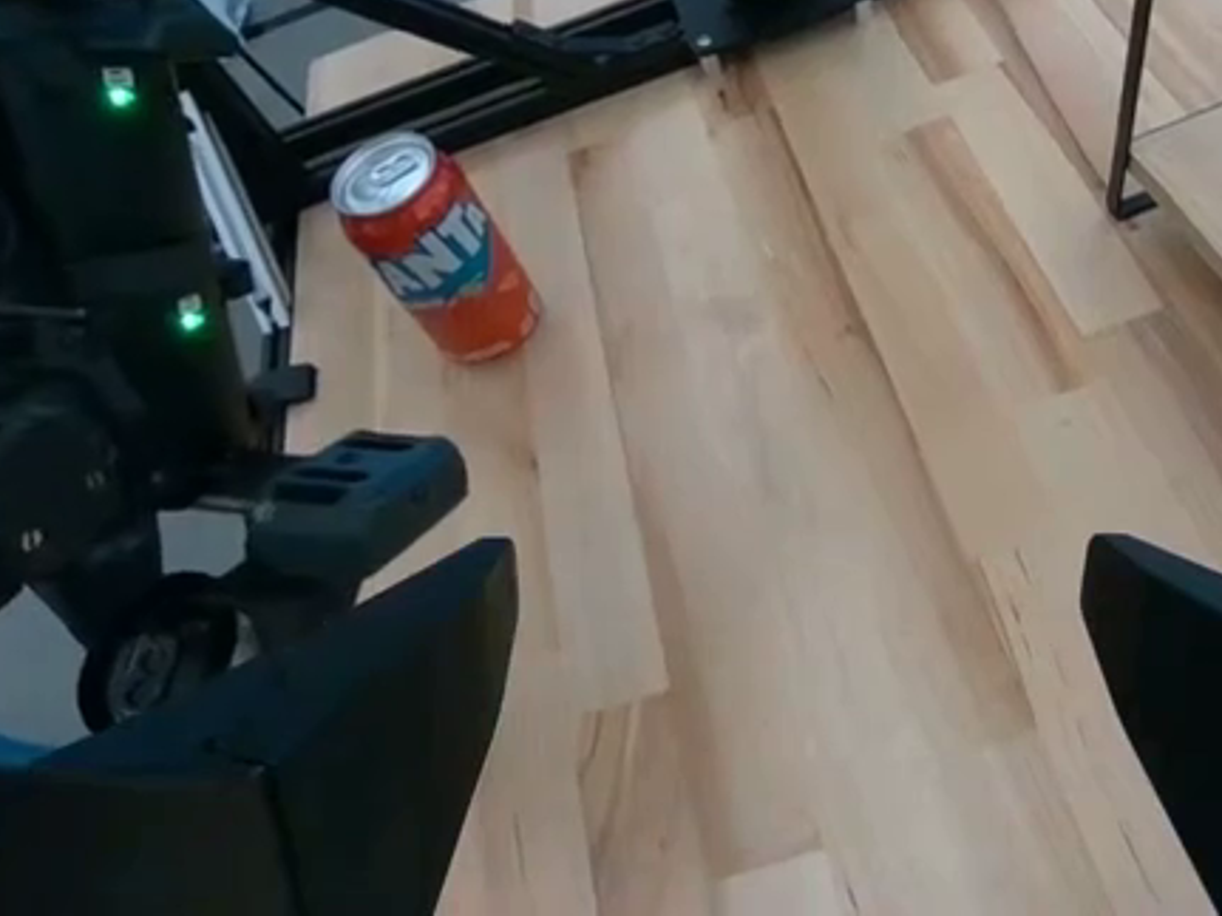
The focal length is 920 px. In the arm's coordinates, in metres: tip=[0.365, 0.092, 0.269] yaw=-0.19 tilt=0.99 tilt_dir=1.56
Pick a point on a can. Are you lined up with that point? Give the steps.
Can: at (421, 225)
Spot straight below the gripper: (957, 891)
Gap right in the picture ≈ -0.207 m
Gap up in the picture ≈ 0.275 m
Picture right, in the arm's axes = (cos(yaw), sin(yaw)) = (cos(-0.19), sin(-0.19)) = (0.982, -0.189)
Picture up, in the arm's axes = (-sin(yaw), cos(yaw)) = (0.189, 0.982)
Move = gap right × picture right + gap up × picture up = -0.207 × (0.982, -0.189) + 0.275 × (0.189, 0.982) = (-0.151, 0.309) m
Goal = tip + move = (0.365, 0.092) + (-0.151, 0.309) = (0.214, 0.401) m
Distance to move = √((-0.151)² + 0.309²) = 0.344 m
Lined up (within 0.02 m)? 0.344 ≥ 0.02, so no
